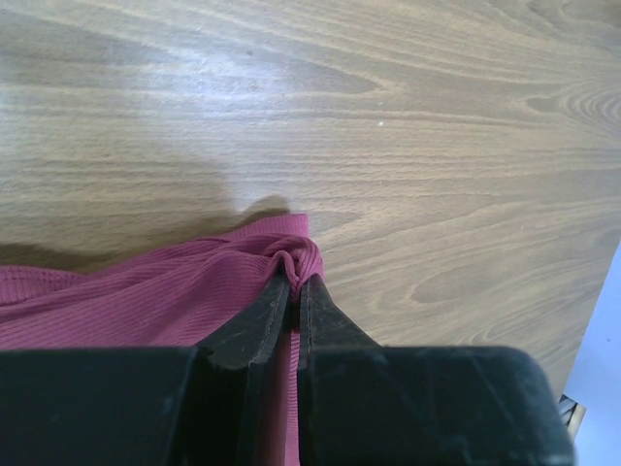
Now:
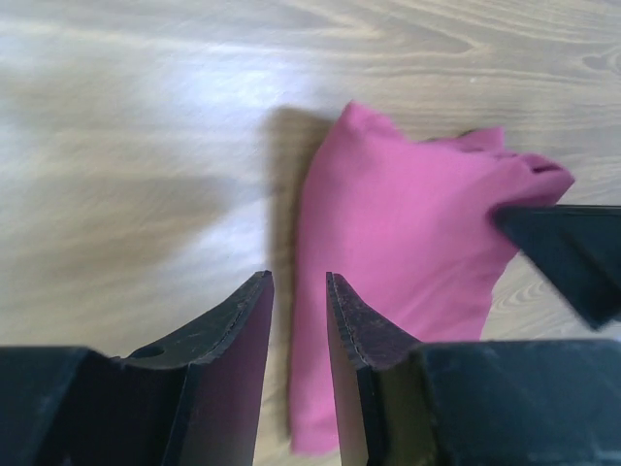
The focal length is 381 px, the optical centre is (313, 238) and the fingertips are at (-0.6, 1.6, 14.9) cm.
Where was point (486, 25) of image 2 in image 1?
[399, 62]
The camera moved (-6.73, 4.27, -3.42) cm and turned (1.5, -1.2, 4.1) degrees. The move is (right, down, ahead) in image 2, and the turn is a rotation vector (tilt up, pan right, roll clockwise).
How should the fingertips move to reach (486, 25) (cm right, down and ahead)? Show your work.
Same point in image 1: (399, 62)
Lens distortion: small
With the camera's turn undone = (399, 62) rotated by (-1.5, 1.2, -4.1) degrees = (394, 67)
Disparity in x = 394 - 486 = -92 px
Pixels from centre = 394 - 313 = 81 px
Depth = (focal length * move right - pixels from centre * move ahead) / disparity = (381 * (-6.73) - 81 * (-3.42)) / (-92) = (-2564.13 - (-277.02)) / (-92) = -2287.11 / (-92) = 24.9 cm
Right of the camera: about 11.4 cm
Down from the camera: about -14.1 cm
Offset = (right, down, depth) - fingertips = (11.4, -14.1, 24.9) - (-0.6, 1.6, 14.9) = (12.0, -15.7, 10.0) cm
Between the fingers? no
